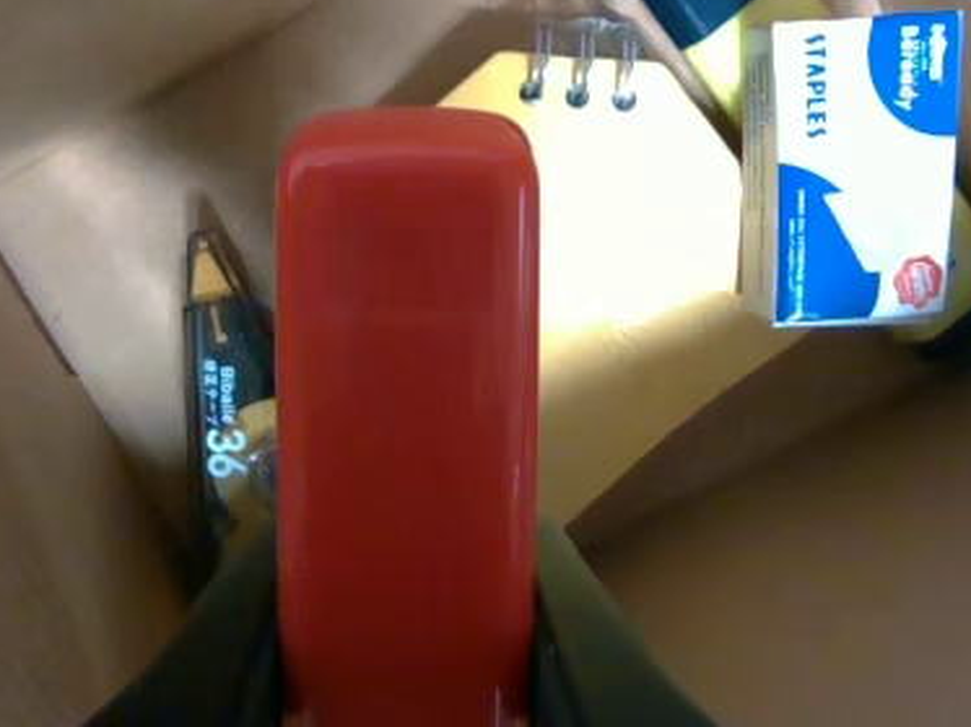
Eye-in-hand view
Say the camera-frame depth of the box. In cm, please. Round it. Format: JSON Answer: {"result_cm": 14}
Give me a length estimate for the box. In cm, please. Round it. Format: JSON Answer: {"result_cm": 5}
